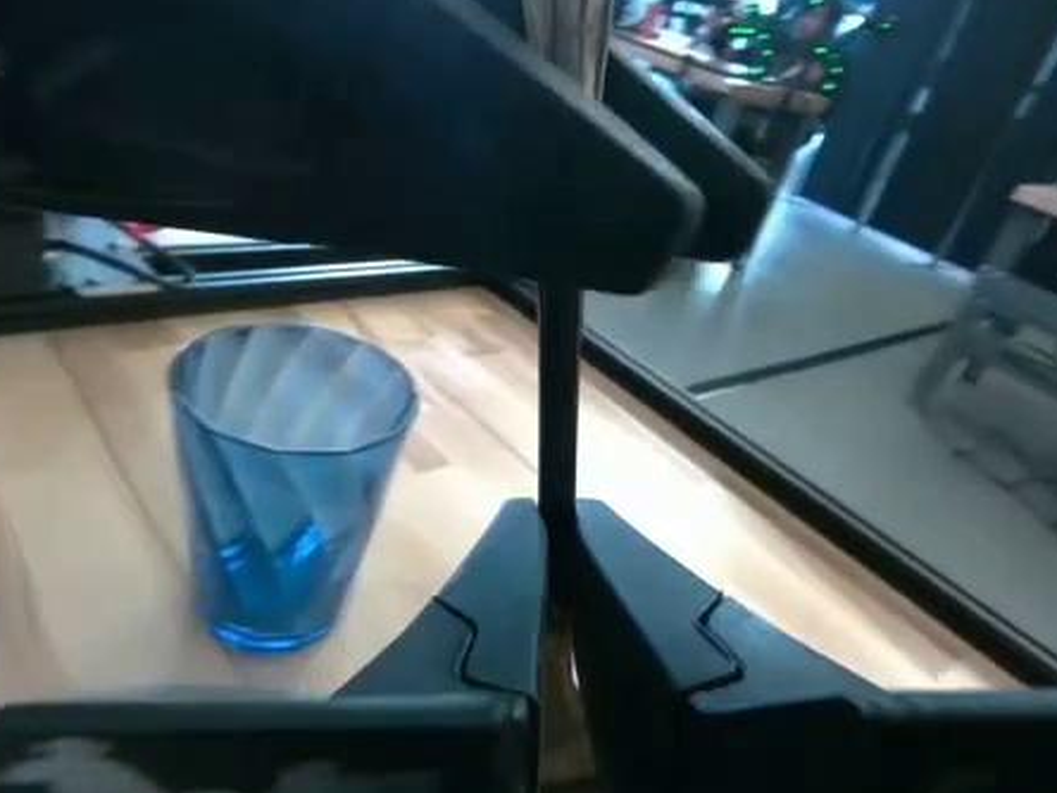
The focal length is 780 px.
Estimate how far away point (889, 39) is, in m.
4.00
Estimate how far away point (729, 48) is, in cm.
327.9
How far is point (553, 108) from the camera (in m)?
0.07
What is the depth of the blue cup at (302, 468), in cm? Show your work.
True size ~ 12.8 cm
Opposite edges: (285, 324), (323, 634)
Size in pixels = sqrt((323 - 285)**2 + (634 - 324)**2) = 312 px
Depth = focal length * true size / size in pixels = 780 * 12.8 / 312 = 32.0 cm
